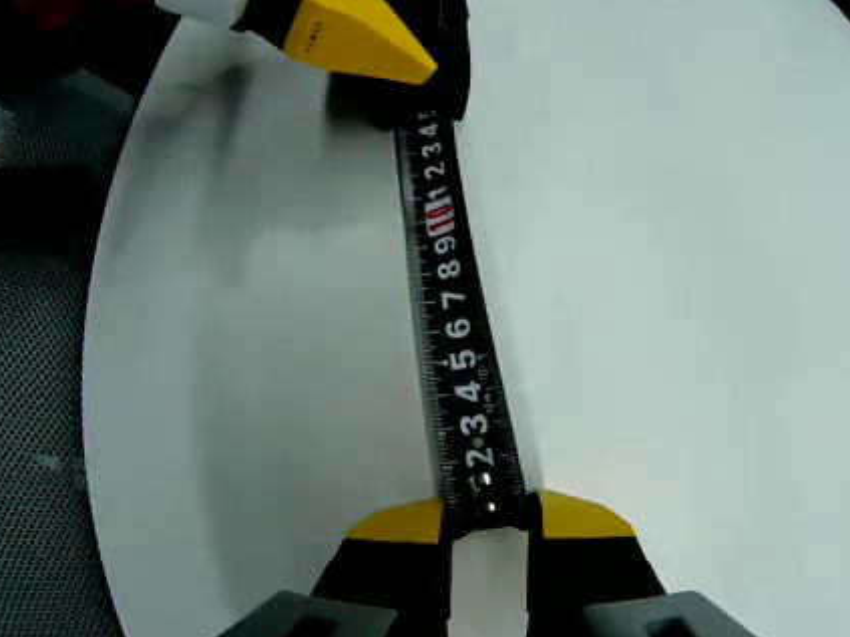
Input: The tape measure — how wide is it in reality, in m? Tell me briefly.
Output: A grasp on the tape measure requires a jaw opening of about 0.023 m.
